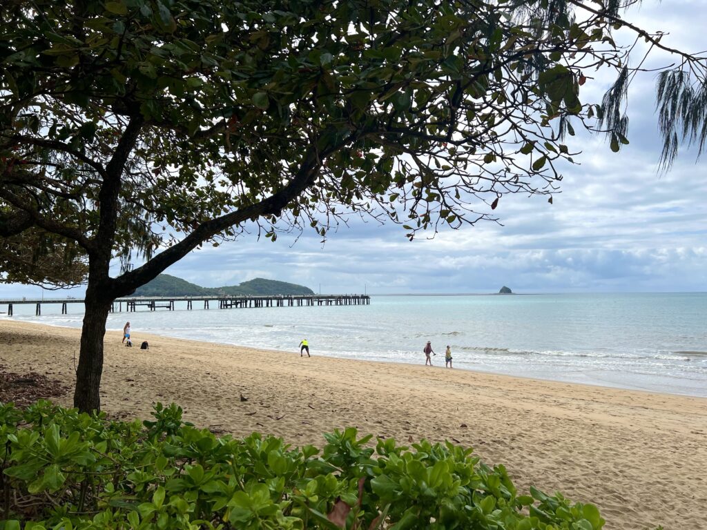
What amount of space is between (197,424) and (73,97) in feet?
15.5

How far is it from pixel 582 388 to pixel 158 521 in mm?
16598

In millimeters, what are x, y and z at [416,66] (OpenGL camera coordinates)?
(332, 1044, -2475)

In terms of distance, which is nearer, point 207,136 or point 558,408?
point 207,136

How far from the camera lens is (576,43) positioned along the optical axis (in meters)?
2.82

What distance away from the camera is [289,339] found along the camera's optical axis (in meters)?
34.8

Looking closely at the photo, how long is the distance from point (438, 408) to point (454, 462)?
7.44 metres

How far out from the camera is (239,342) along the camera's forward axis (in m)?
31.5

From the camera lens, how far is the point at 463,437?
21.5 ft

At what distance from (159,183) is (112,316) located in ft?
224

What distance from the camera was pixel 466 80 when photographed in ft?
9.59

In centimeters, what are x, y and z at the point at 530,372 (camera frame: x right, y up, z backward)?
(778, -472, -2067)

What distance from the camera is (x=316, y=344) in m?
32.3

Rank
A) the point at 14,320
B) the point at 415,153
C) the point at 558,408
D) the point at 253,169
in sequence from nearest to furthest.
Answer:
the point at 415,153 → the point at 253,169 → the point at 558,408 → the point at 14,320

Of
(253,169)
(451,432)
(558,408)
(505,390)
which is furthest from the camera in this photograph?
(505,390)

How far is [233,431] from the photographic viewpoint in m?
6.00

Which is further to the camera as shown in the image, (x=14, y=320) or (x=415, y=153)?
(x=14, y=320)

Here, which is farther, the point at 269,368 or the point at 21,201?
the point at 269,368

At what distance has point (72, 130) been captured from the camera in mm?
4273

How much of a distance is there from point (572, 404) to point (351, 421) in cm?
710

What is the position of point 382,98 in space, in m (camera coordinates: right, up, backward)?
(0.15, 0.84, -2.38)

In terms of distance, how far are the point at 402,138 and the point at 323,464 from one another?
9.81 ft

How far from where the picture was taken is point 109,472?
1.69 m
